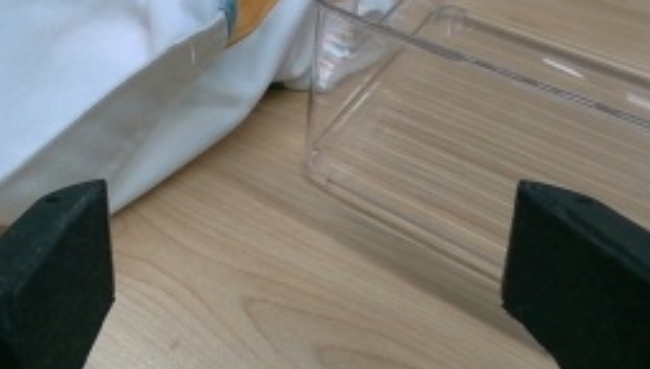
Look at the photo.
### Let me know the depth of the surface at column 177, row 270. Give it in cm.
19 cm

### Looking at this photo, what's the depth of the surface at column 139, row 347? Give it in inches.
7 in

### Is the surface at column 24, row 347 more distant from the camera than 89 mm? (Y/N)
N

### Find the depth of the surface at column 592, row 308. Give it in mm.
84 mm

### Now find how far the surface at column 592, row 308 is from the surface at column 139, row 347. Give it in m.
0.13 m

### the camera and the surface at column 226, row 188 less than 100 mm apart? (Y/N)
N

